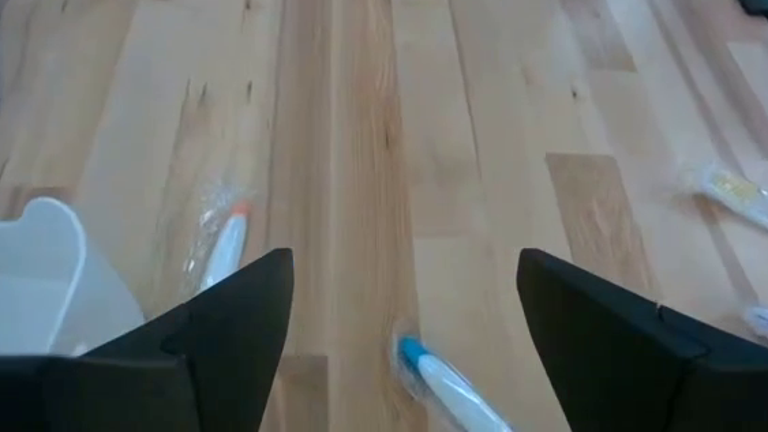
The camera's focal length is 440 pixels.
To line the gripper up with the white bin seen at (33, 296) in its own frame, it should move 16.4 centimeters left and 5.7 centimeters down.
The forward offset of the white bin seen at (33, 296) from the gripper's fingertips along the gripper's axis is 7.2 centimeters.
